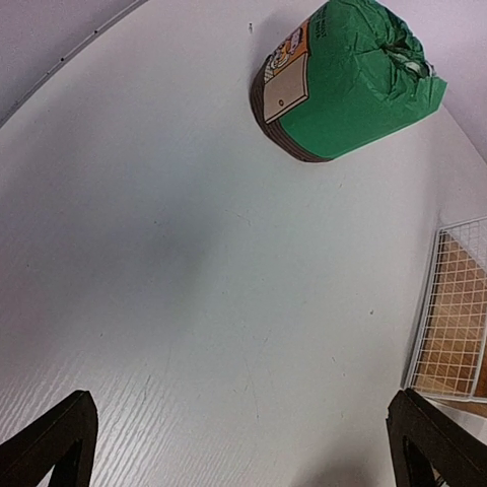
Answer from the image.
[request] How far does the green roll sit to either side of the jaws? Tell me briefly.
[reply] 6.7 cm right, roughly.
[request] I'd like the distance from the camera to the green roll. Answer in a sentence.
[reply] It's 19.8 cm away.
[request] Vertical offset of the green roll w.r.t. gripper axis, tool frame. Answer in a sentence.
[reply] Move 9.3 cm up.
